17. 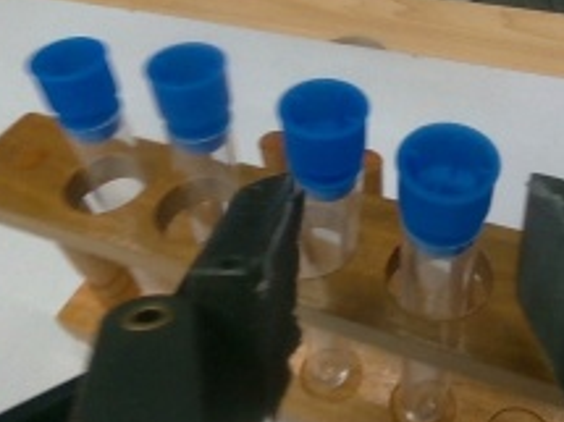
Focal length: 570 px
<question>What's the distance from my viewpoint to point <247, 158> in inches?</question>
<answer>11.0</answer>
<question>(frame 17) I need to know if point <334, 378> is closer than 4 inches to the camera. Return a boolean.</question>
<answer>False</answer>
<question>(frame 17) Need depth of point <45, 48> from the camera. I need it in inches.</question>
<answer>5.0</answer>
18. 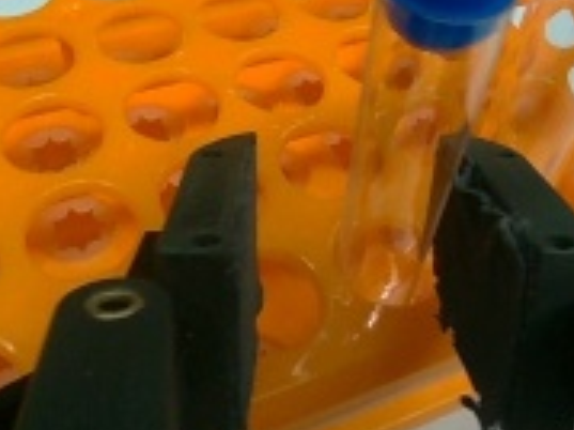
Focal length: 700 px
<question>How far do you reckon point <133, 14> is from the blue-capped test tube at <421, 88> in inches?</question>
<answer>3.8</answer>
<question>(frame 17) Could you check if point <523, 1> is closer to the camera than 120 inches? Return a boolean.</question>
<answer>True</answer>
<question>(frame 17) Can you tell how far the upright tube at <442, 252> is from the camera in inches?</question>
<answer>3.2</answer>
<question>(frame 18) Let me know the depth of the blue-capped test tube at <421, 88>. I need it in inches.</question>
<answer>2.8</answer>
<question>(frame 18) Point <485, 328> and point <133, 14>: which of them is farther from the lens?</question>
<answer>point <133, 14></answer>
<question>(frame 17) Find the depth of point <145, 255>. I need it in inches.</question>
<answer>5.5</answer>
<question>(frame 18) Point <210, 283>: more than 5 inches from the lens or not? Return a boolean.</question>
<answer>False</answer>
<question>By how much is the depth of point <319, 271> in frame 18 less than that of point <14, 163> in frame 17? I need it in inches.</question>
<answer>2.1</answer>
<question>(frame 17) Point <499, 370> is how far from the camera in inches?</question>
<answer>4.2</answer>
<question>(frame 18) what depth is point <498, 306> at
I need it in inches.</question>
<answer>3.1</answer>
